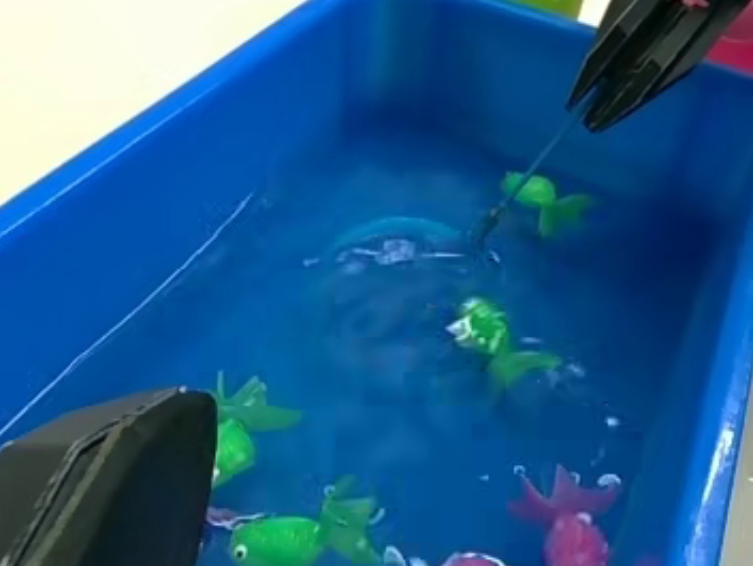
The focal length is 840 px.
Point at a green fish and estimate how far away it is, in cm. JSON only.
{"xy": [559, 212], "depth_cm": 35.6}
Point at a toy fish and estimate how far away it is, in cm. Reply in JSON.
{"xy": [269, 543], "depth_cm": 21.6}
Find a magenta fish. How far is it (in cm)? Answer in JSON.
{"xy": [579, 547], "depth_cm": 22.9}
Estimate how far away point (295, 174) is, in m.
0.35
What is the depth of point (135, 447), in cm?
7.4
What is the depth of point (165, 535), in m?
0.08
